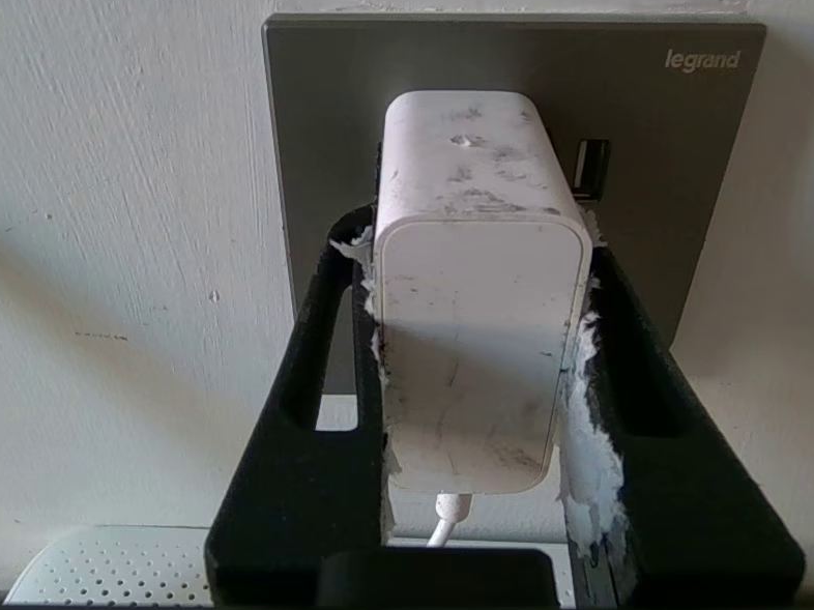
**So the gripper opens to 2 inches. Is the white adapter near (482, 237) too wide for it? Answer in JSON.**
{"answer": false}

**To end up at the white adapter near (482, 237), should the dark-grey wall socket near (624, 80) be nudged left or right? Answer in JSON.**
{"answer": "left"}

**Against the dark-grey wall socket near (624, 80), is the white adapter near (482, 237) down or up in the picture? Answer in JSON.**
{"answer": "down"}

